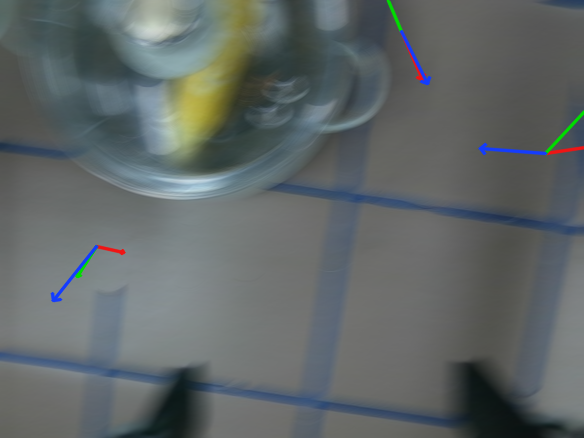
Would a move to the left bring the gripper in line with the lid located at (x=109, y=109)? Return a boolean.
true
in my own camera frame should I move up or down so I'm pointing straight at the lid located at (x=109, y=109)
up
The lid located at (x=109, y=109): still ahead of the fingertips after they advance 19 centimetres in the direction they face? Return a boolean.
true
